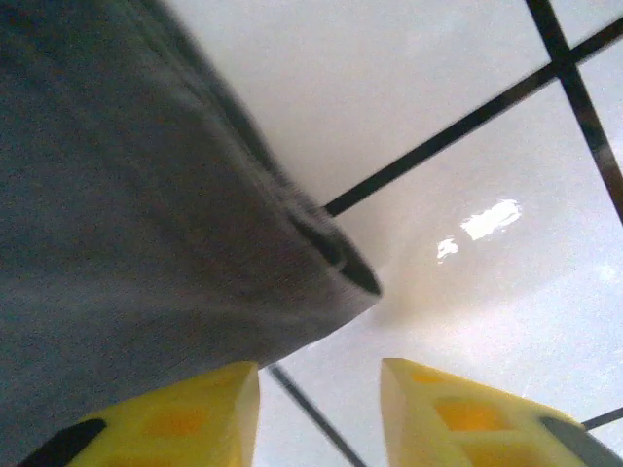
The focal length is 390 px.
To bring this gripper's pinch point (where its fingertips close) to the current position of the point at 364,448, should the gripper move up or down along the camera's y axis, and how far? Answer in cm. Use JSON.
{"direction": "down", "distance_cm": 3.5}

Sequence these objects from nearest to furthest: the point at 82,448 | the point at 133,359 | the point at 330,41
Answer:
the point at 82,448, the point at 330,41, the point at 133,359

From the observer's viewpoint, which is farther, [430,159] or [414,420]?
[430,159]

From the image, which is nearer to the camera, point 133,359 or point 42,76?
point 42,76

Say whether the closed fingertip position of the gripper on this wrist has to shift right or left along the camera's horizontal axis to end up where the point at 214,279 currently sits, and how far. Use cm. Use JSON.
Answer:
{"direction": "left", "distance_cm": 2.6}

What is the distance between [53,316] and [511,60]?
0.129 m

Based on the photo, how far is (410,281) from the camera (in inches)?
4.00

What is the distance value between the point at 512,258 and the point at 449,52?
0.052 metres

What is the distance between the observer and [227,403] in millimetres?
69

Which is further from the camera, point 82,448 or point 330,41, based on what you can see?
point 330,41

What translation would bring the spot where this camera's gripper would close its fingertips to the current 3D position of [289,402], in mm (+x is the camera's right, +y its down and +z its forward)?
(-9, 17, 26)

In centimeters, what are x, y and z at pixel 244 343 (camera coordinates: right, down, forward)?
(-1.8, 2.9, 10.3)

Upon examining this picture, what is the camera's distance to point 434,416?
0.064 meters

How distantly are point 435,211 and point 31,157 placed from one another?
9.8cm

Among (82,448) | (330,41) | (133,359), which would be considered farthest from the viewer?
(133,359)

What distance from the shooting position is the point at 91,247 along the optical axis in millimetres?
94

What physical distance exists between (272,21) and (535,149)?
0.213ft

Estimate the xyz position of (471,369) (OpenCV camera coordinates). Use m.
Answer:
(0.047, 0.038, 0.111)

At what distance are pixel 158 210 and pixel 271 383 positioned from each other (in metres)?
0.062

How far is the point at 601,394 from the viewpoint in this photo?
0.112m

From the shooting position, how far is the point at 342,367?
11.3cm

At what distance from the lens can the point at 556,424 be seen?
0.198 ft

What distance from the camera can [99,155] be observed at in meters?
0.090

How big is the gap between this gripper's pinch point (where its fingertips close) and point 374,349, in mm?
24

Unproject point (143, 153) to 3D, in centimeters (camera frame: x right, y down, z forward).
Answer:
(-3.9, -2.0, 8.9)

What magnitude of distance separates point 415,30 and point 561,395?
0.109 m

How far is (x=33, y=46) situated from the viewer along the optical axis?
0.082 meters
